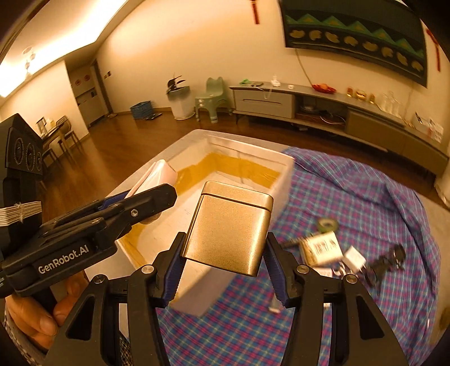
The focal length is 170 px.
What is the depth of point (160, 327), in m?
0.212
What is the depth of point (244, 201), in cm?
10.5
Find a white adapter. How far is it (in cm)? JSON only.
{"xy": [354, 258], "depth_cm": 23.1}
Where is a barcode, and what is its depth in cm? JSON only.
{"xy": [322, 249], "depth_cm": 25.7}
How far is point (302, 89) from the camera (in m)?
1.245
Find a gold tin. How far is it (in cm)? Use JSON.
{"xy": [229, 225], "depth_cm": 9.8}
